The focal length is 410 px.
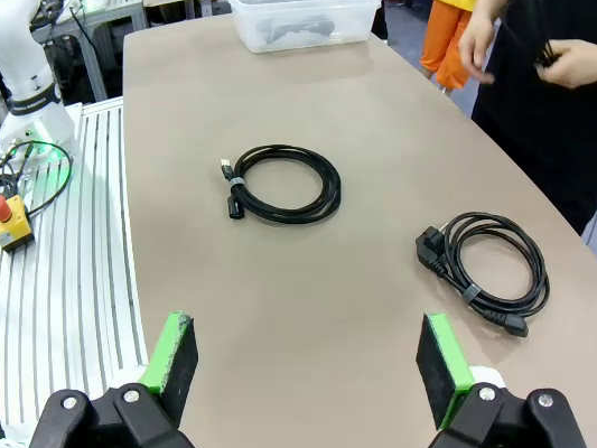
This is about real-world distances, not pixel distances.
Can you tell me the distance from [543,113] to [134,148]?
2.325ft

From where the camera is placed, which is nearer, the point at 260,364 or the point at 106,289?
the point at 260,364

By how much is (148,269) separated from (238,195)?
0.483 feet

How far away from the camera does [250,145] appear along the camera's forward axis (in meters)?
0.616

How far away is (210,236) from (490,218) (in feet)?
1.192

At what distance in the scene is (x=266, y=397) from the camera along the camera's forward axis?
0.368 meters

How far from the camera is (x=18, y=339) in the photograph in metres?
0.532

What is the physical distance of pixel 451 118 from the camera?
26.94 inches

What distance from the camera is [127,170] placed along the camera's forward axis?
576 mm

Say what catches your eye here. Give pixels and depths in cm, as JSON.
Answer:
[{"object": "red emergency stop button", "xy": [6, 213], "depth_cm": 60.6}]

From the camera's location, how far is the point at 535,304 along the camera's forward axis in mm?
431

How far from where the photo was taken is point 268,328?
1.368 ft

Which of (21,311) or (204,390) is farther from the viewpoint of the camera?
(21,311)

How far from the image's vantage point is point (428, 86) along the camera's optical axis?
2.470 feet

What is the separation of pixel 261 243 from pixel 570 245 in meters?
0.437

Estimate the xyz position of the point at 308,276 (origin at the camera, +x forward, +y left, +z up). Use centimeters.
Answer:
(46.2, -1.2, -5.9)

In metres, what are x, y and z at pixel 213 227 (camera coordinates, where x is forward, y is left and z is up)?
(0.506, 0.107, -0.005)
